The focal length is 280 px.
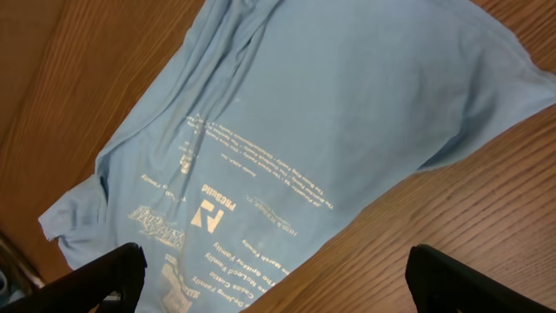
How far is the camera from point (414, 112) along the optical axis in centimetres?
30.5

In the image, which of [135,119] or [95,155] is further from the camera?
[95,155]

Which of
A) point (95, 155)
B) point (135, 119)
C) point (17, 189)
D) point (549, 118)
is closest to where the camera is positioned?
point (549, 118)

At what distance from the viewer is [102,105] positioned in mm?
435

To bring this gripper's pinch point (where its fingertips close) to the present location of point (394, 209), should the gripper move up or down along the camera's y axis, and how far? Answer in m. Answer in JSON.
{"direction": "down", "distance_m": 0.031}

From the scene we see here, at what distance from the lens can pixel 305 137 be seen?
13.71 inches

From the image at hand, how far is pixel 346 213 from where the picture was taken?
0.354m

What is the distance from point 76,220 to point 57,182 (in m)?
0.080

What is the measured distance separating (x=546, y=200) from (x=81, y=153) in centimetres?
63.7

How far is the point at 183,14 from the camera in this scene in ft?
1.182

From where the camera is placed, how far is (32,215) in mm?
551

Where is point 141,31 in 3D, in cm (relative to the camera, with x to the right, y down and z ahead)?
(-18.5, -17.0, 38.5)

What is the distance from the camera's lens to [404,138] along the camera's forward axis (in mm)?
314

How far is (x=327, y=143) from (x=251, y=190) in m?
0.124

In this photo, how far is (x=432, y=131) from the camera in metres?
0.304

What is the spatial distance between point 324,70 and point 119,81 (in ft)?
0.990

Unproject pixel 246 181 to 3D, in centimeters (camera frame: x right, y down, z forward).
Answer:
(-4.0, 3.5, 38.7)

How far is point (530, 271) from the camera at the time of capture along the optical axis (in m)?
0.308

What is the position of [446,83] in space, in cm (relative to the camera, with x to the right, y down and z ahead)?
(17.7, -7.4, 28.9)

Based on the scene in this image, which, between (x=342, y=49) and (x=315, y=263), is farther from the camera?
(x=315, y=263)

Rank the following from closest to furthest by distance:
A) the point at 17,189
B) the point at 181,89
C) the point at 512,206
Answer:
the point at 512,206, the point at 181,89, the point at 17,189

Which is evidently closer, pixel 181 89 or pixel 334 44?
pixel 334 44

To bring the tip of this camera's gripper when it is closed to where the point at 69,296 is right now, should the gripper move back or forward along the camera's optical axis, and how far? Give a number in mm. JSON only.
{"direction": "back", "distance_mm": 33}

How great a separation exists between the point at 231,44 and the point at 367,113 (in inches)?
7.24

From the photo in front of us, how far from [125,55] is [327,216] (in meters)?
0.361

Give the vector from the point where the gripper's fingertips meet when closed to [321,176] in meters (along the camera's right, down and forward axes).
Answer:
(0.057, -0.008, 0.259)

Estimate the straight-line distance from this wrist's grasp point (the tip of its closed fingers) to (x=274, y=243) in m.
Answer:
0.315
